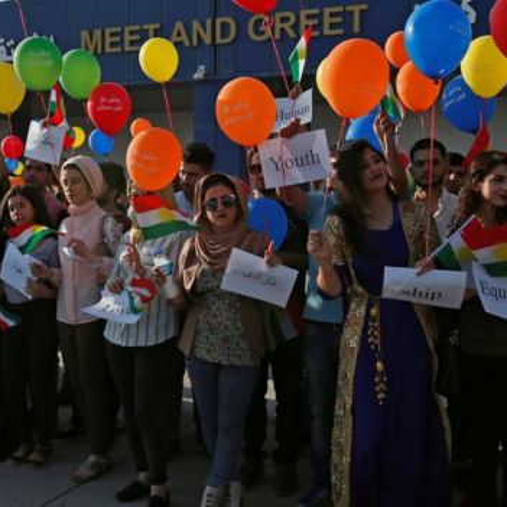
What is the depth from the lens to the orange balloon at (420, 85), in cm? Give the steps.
Edge pixels: (396, 74), (435, 102)
True span across the line of sight ≈ 29.3 cm
Apparent span = √((435 - 396)² + (102 - 74)²) = 48 px
Focal length ≈ 710 px
Depth = focal length × true span / apparent span = 710 × 29.3 / 48 = 433.4 cm
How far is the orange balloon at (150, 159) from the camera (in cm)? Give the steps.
Edge pixels: (153, 126), (153, 191)
True span across the line of sight ≈ 32.4 cm
Apparent span = 191 - 126 = 65 px
Depth = focal length × true span / apparent span = 710 × 32.4 / 65 = 353.9 cm
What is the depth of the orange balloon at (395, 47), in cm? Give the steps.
Edge pixels: (392, 33), (399, 68)
True span across the line of sight ≈ 25.5 cm
Apparent span = √((399 - 392)² + (68 - 33)²) = 36 px
Depth = focal length × true span / apparent span = 710 × 25.5 / 36 = 502.9 cm
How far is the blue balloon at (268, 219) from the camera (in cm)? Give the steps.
Edge pixels: (274, 199), (275, 248)
True span across the line of sight ≈ 24.1 cm
Apparent span = √((275 - 274)² + (248 - 199)²) = 49 px
Depth = focal length × true span / apparent span = 710 × 24.1 / 49 = 349.2 cm
